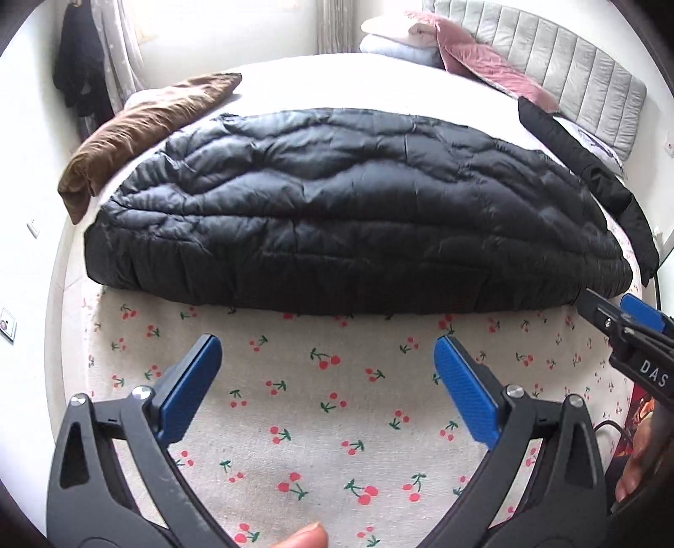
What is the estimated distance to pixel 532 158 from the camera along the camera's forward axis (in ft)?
0.636

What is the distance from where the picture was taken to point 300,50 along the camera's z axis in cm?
174.4

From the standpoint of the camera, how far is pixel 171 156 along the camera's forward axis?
208 millimetres

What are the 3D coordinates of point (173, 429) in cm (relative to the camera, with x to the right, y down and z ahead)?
(-4.9, 5.0, 5.9)

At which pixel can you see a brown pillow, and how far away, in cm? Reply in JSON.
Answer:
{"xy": [143, 126], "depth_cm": 34.1}

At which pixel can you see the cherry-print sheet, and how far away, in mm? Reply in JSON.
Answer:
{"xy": [319, 404], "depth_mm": 135}

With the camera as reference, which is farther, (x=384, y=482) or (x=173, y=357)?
(x=173, y=357)

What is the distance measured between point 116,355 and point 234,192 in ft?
0.506

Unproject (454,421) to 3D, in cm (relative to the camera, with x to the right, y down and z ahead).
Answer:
(7.6, 9.4, 12.6)

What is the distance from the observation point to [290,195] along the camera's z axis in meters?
0.160

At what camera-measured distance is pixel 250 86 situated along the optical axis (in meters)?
0.614

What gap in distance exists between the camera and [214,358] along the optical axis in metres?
0.098

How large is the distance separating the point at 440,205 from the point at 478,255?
0.041 meters

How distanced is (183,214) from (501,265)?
226 millimetres

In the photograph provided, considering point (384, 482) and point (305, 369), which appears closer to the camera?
point (384, 482)

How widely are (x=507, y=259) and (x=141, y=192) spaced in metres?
0.298

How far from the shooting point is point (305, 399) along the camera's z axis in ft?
0.449

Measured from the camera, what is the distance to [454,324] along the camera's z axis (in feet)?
0.566
